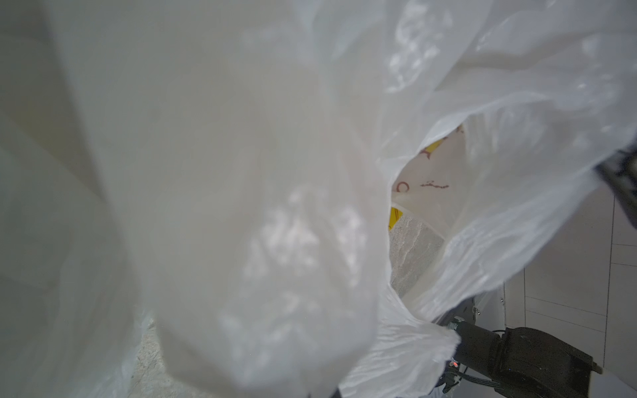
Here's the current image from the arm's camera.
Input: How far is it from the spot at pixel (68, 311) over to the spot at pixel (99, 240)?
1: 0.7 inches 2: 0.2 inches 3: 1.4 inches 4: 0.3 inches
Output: 3: 1.4 inches
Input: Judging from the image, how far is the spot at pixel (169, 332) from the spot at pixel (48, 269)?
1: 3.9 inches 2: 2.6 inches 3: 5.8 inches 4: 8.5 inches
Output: 2: 2.6 inches
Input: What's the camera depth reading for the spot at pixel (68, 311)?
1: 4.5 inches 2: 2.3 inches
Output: 1: 4.5 inches
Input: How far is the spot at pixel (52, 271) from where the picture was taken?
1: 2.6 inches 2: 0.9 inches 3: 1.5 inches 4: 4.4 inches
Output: 4: 4.4 inches
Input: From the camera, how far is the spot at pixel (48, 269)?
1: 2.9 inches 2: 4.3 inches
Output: 2: 4.3 inches
